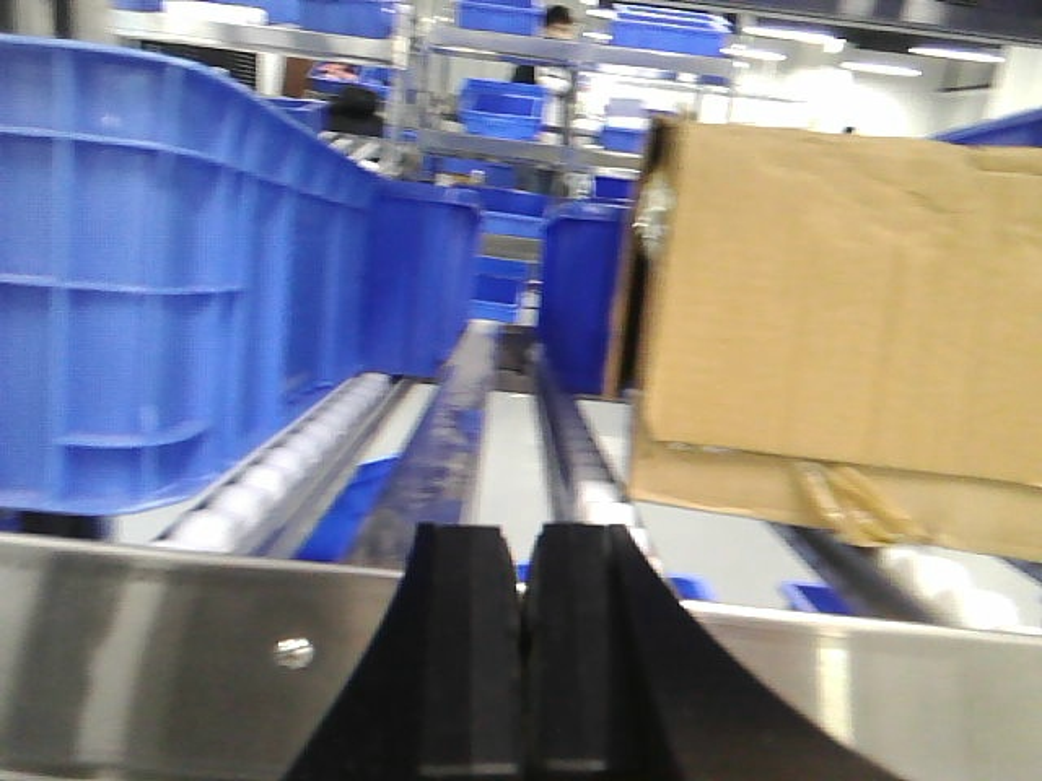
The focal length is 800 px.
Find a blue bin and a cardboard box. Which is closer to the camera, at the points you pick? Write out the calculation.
Blue bin: pixel (181, 277), depth ≈ 31.8 cm
Cardboard box: pixel (847, 311), depth ≈ 40.2 cm
Depths: 31.8 < 40.2
Closer to the camera: blue bin
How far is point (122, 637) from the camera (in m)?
0.23
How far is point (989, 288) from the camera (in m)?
0.39
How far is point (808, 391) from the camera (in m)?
0.41
